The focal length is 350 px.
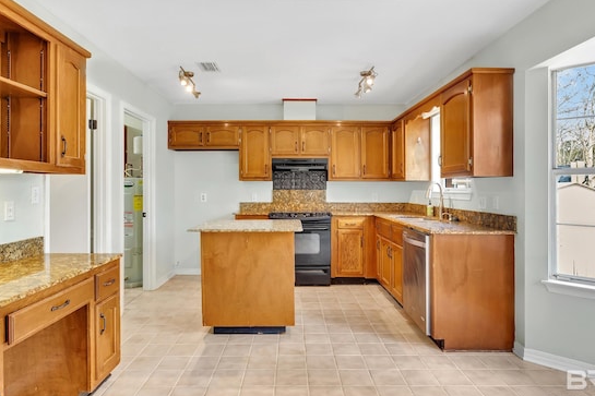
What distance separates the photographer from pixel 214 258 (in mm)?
2965

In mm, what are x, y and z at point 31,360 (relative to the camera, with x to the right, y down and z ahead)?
(-1502, 918, 2015)

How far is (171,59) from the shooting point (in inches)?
133

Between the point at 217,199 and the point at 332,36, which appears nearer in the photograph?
the point at 332,36

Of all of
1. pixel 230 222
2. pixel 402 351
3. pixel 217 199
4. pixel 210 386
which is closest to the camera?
pixel 210 386

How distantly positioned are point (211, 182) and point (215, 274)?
7.83ft

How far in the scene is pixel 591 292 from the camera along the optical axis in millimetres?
2176

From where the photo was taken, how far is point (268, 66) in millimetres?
3511

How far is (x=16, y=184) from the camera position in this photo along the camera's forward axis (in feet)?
7.22

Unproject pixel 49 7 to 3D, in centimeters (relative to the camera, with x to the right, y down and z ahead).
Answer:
(-171, -132, 245)

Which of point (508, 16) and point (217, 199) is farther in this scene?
point (217, 199)

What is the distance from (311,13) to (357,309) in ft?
9.18

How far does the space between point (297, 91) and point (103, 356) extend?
136 inches

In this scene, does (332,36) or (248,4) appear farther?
(332,36)

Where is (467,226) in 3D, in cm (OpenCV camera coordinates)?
(147, 24, 297)

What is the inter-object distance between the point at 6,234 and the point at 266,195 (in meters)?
3.30

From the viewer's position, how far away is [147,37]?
2.89 metres

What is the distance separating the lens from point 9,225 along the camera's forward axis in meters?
2.14

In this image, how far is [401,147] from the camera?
14.5ft

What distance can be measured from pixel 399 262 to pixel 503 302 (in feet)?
3.79

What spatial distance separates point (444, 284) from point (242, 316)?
1.67 meters

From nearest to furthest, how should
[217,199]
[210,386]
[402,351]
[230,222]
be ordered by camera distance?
[210,386] < [402,351] < [230,222] < [217,199]

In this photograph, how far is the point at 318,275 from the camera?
452 centimetres
